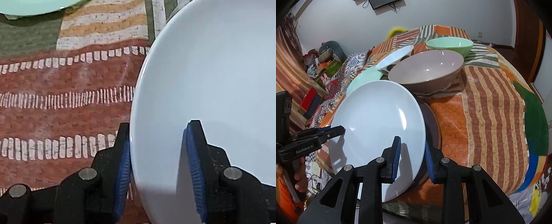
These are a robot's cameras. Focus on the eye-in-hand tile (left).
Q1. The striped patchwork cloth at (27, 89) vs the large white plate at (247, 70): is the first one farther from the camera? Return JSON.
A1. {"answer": true}

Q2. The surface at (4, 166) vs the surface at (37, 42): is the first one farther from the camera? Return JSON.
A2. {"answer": false}

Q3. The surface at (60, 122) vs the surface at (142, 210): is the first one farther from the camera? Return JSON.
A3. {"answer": true}

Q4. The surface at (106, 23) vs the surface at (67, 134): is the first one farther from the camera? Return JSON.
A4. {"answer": true}

